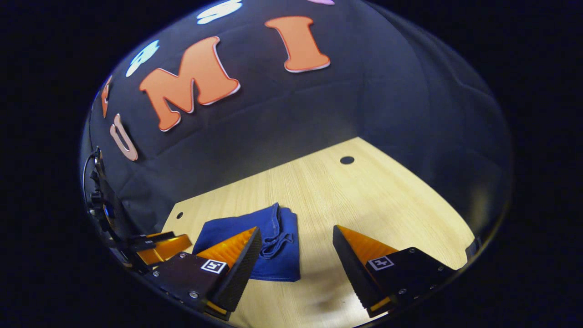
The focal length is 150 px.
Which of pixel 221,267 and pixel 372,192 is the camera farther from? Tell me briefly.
Pixel 372,192, by depth.
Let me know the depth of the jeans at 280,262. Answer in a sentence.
It's roughly 263 millimeters from the lens.
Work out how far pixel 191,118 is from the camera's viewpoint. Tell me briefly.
Looks like 409 millimeters.
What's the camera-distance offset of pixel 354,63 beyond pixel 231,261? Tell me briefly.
Something like 310 millimeters.
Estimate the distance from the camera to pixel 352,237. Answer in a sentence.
I'd estimate 114 millimeters.
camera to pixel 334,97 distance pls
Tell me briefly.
Close to 484 millimeters.
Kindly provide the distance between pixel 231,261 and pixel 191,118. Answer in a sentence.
It's about 540 millimeters.
